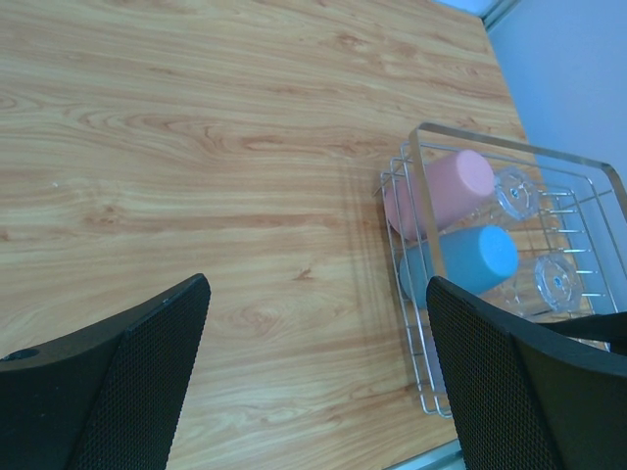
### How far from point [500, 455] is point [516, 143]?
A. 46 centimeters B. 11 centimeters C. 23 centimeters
A

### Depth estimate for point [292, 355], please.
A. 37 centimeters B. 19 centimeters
A

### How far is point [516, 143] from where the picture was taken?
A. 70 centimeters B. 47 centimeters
B

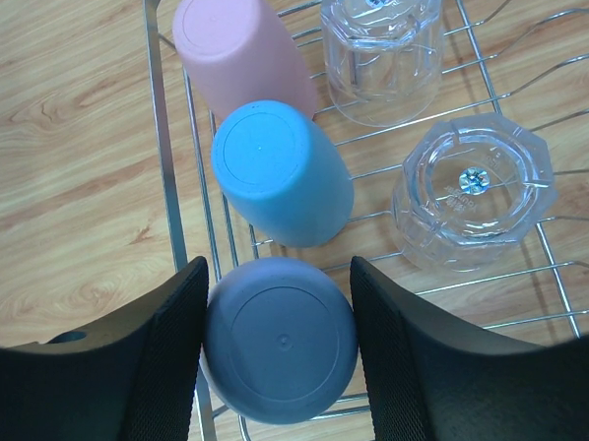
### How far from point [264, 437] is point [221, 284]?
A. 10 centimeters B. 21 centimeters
B

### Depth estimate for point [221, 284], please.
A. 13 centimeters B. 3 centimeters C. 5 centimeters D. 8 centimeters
A

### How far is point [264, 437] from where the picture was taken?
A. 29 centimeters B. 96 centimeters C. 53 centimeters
A

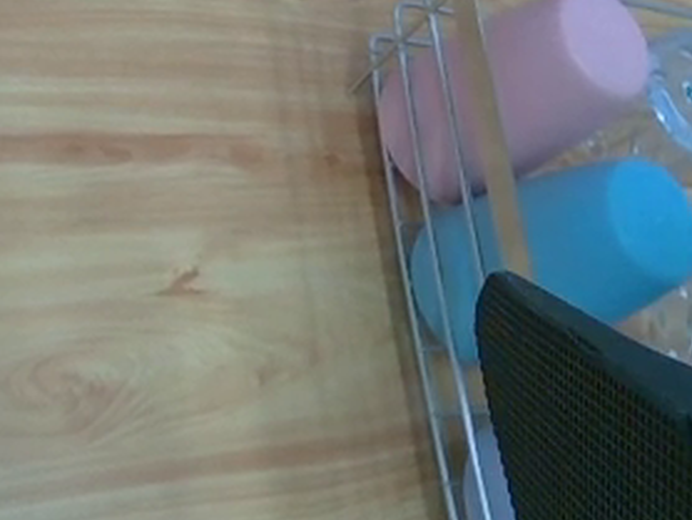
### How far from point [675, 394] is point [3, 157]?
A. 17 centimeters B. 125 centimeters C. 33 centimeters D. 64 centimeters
C

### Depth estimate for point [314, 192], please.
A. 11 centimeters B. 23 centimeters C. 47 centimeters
C

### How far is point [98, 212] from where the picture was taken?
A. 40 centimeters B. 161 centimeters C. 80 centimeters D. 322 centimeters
A

